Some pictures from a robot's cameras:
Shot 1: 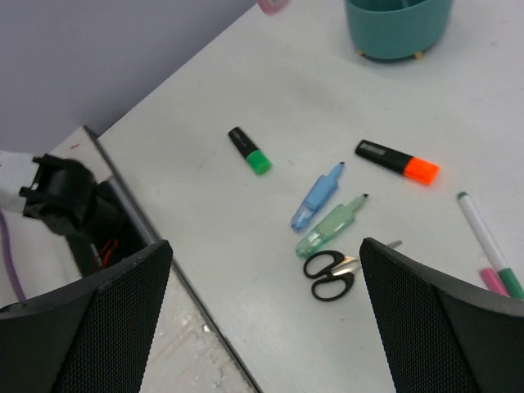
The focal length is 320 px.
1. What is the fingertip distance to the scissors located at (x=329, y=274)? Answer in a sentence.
From the fingertips, the distance to the scissors located at (x=329, y=274) comes to 24.4 cm.
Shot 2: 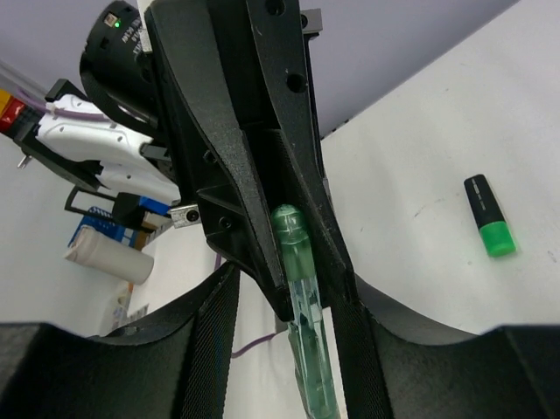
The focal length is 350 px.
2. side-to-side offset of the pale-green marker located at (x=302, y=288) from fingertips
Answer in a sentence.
The side-to-side move that centers the gripper on the pale-green marker located at (x=302, y=288) is 0.6 cm to the right.
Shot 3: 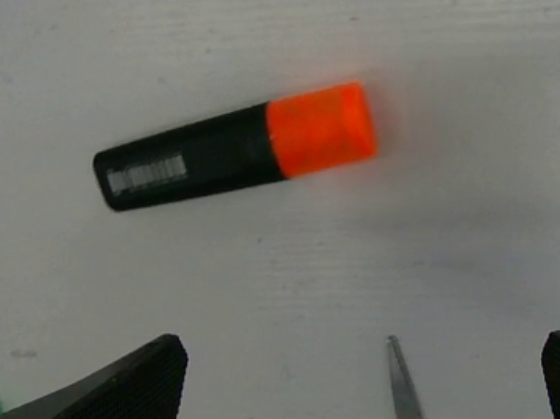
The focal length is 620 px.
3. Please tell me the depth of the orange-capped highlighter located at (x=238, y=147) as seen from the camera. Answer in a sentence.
The scene depth at the orange-capped highlighter located at (x=238, y=147) is 20.9 cm.
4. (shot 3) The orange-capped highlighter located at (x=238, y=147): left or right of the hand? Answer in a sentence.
Relative to the end effector, the orange-capped highlighter located at (x=238, y=147) falls on the left.
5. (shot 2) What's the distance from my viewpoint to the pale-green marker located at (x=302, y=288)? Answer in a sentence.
The distance between the lens and the pale-green marker located at (x=302, y=288) is 11.0 cm.
